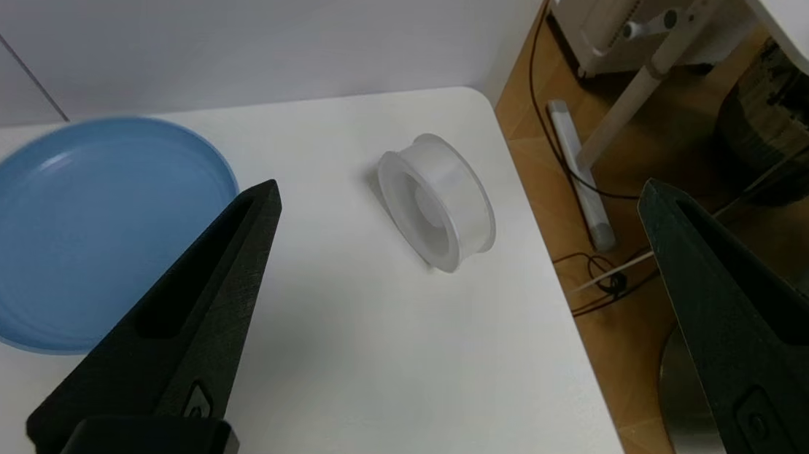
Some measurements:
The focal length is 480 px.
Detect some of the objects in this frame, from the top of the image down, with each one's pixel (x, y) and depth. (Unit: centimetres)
1. clear tape roll: [431, 193], 32.8 cm
2. black cable: [616, 283], 119.6 cm

